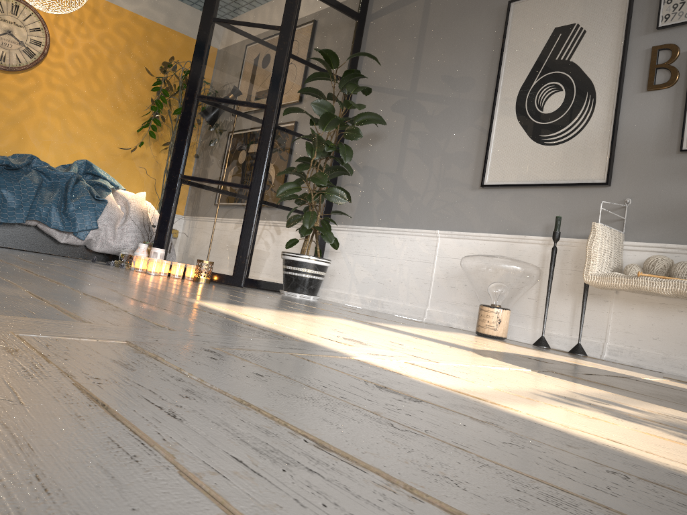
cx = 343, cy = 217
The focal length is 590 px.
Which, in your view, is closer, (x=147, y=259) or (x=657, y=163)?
(x=657, y=163)

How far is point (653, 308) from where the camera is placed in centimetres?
282

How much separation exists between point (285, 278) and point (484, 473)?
142 inches

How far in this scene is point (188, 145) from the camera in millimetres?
3969

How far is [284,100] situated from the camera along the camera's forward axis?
14.8 feet

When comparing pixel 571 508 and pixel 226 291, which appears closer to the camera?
pixel 571 508

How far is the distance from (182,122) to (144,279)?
1.47 meters

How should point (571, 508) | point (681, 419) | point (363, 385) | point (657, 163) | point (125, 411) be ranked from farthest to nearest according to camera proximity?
point (657, 163)
point (681, 419)
point (363, 385)
point (125, 411)
point (571, 508)

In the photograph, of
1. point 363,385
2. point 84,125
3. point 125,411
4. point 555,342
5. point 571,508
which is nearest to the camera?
point 571,508

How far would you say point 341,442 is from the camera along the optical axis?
1.83ft

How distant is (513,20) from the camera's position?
3.79m

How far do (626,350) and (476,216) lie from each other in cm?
120

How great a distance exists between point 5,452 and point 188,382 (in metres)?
0.33

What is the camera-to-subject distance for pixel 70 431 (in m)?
0.45

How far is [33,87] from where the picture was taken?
19.0 ft

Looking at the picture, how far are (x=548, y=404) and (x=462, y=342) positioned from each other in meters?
1.32

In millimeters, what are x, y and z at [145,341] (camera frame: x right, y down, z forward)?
(-319, 201, 957)

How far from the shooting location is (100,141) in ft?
20.4

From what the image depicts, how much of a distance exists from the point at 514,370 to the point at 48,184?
355 centimetres

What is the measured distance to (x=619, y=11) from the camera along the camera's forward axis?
10.6 ft

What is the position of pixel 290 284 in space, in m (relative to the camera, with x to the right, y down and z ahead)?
(-0.36, 0.46, 4.06)

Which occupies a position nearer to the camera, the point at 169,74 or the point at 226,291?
the point at 226,291

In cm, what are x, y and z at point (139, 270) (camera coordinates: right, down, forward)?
(-125, 33, 365)
